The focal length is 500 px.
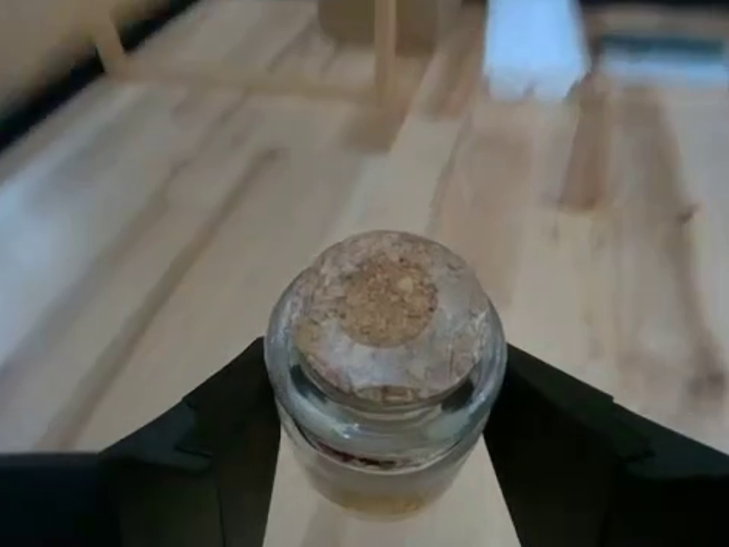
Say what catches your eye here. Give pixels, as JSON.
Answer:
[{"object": "tiny clear jar", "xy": [382, 365]}]

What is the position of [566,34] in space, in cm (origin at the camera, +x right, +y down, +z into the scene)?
(15.0, -17.9, 38.8)

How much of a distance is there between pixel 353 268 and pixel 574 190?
247 millimetres

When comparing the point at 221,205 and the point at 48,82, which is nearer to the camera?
the point at 221,205

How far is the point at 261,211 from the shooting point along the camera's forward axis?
289 mm

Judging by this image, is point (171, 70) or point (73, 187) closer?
point (73, 187)

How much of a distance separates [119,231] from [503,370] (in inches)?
10.07

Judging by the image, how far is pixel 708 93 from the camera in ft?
1.224

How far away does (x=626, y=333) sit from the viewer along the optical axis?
0.229 metres

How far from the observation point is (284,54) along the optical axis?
17.01 inches

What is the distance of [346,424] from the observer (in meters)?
0.081

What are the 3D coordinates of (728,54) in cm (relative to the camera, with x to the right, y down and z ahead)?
(27.0, -16.4, 39.7)

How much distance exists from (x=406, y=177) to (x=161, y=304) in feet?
0.529

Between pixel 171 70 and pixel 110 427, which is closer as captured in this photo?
pixel 110 427

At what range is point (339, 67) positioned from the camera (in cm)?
41.2

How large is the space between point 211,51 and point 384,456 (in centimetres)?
45.0

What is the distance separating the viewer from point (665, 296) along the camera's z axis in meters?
0.244

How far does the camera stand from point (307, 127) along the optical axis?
35.1cm
